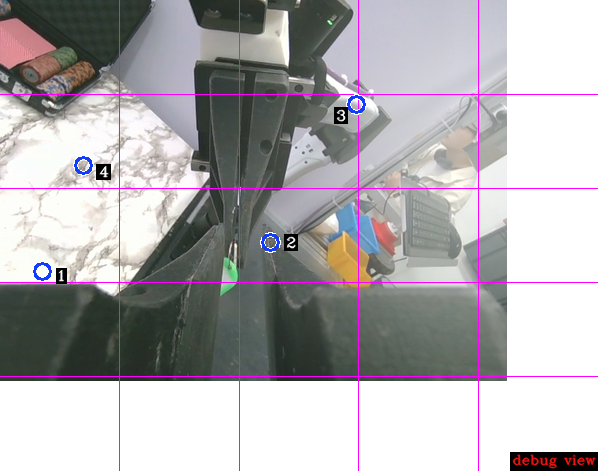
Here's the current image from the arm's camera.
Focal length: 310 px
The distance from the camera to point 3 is 44 centimetres.
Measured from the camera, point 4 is 59 centimetres away.
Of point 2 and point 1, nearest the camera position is point 2.
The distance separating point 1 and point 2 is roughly 45 centimetres.
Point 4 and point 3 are 50 centimetres apart.
